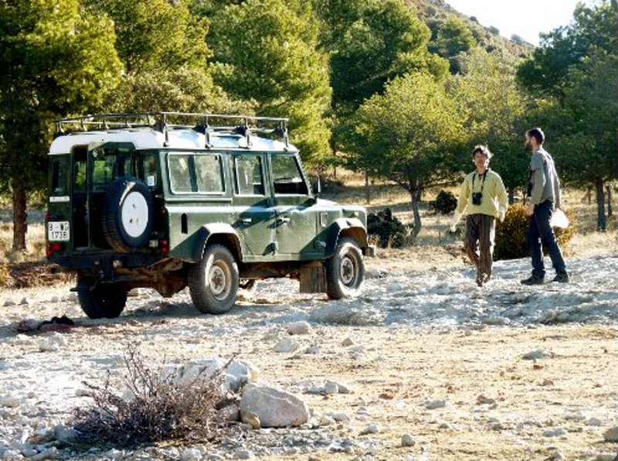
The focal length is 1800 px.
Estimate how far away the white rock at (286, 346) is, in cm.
1725.1
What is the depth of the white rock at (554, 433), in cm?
1072.9
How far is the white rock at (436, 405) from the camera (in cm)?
1227.0
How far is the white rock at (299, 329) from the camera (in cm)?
1943.0
